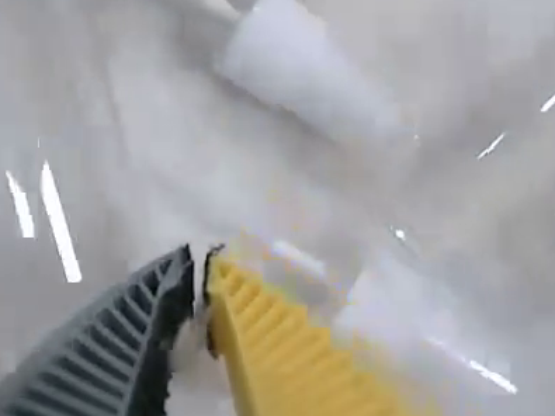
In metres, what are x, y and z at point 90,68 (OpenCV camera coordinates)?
(-0.048, -0.036, 0.160)

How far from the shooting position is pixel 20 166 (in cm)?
16.0

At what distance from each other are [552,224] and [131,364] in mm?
115

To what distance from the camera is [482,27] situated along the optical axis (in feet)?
0.53

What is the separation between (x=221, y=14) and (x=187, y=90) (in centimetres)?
2.1

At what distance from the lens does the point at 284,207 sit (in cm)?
16.2

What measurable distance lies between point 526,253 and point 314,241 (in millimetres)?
53

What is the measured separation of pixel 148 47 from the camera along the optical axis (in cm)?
16.0

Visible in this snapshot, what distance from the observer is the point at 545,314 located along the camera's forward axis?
0.17m

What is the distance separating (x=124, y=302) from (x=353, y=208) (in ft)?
0.23

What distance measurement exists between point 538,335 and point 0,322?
5.36 inches

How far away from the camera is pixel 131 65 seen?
160 mm

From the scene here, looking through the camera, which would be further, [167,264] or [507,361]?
[507,361]

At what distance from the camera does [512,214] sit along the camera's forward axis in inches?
6.46

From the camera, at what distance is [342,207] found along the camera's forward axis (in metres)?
0.16

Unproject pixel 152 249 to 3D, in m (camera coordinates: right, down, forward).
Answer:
(-0.032, 0.011, 0.162)

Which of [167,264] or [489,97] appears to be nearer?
[167,264]

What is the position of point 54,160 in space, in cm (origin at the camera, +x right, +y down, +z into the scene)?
(-5.8, -1.2, 16.0)

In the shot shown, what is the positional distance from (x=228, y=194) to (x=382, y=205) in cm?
3.9

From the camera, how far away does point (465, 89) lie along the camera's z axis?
0.16 metres

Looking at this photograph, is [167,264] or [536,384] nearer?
[167,264]
